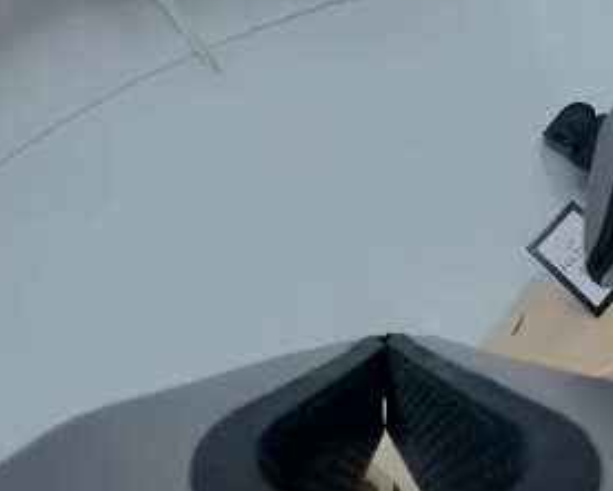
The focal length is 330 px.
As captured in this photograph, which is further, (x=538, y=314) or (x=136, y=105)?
(x=136, y=105)

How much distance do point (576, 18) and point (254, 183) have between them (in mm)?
2300

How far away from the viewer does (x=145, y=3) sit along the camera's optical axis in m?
1.119

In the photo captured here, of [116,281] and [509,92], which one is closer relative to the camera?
[116,281]

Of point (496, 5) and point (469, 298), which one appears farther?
point (496, 5)

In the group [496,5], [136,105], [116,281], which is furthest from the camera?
[496,5]

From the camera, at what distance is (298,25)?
3.767 ft

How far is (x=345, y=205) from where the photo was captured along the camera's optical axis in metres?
0.993

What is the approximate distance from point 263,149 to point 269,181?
0.352ft

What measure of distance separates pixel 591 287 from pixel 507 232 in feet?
1.715

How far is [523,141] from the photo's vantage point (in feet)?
3.628

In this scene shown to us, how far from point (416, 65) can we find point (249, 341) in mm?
1149

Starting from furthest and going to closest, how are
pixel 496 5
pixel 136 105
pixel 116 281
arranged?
pixel 496 5 > pixel 136 105 > pixel 116 281

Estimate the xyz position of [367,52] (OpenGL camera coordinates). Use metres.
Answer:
(0.221, 0.750, -1.144)

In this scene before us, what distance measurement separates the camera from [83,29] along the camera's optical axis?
3.494 ft

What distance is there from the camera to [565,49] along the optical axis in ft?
4.247

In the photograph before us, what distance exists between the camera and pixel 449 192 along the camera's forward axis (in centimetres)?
102.8

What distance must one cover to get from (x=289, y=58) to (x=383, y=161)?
52.1 centimetres

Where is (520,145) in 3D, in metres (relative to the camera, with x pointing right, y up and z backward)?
(0.839, 0.372, -1.100)

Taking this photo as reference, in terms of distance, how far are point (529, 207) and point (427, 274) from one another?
1.633 feet

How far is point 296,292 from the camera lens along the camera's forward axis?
0.927m

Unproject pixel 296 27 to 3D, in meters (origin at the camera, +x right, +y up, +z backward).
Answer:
(-0.067, 0.843, -1.143)

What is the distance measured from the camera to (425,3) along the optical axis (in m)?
1.258
